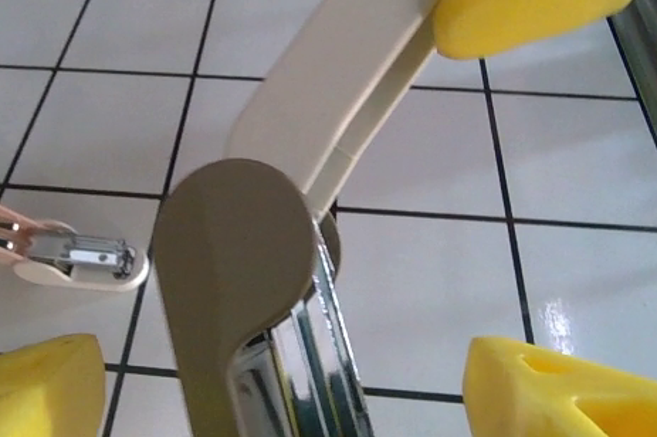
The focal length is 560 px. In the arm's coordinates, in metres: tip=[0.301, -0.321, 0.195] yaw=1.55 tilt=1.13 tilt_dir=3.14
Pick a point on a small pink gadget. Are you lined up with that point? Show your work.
Small pink gadget: pixel (37, 241)
Where the gripper would land if lowered straight down: (283, 363)
Error right in the picture ≈ -0.131 m
Error up in the picture ≈ 0.114 m
Picture right, in the arm's axes = (cos(yaw), sin(yaw)) = (cos(1.55), sin(1.55)) = (0.021, 1.000)
Picture up, in the arm's axes = (-sin(yaw), cos(yaw)) = (-1.000, 0.021)
Move = error right · picture right + error up · picture up = -0.131 · (0.021, 1.000) + 0.114 · (-1.000, 0.021) = (-0.117, -0.129) m
Goal = tip + move = (0.301, -0.321) + (-0.117, -0.129) = (0.184, -0.450) m
Distance to move = √((-0.117)² + (-0.129)²) = 0.174 m
Lined up (within 0.02 m)? 0.174 ≥ 0.02, so no
